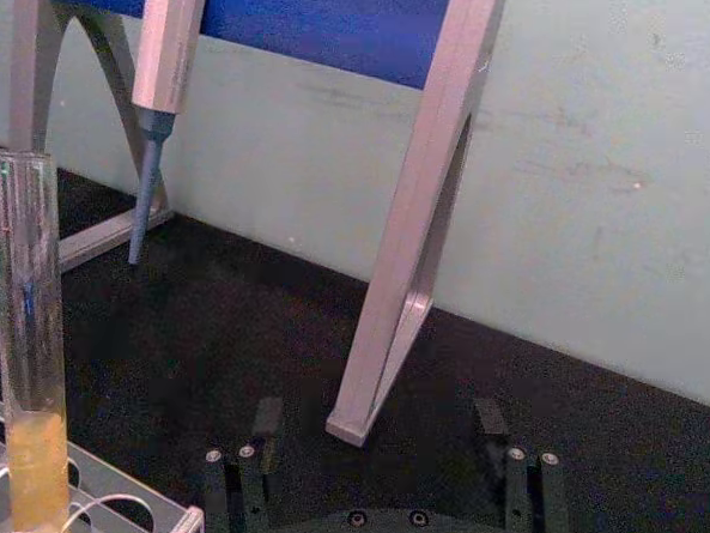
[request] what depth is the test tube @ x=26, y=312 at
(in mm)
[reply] 149
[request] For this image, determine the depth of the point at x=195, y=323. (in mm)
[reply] 366
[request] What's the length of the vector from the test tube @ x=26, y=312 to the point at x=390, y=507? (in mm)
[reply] 211
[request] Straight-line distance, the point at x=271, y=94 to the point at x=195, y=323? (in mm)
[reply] 207
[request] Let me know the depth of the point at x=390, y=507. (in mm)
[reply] 267
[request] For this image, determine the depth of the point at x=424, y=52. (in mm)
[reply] 229
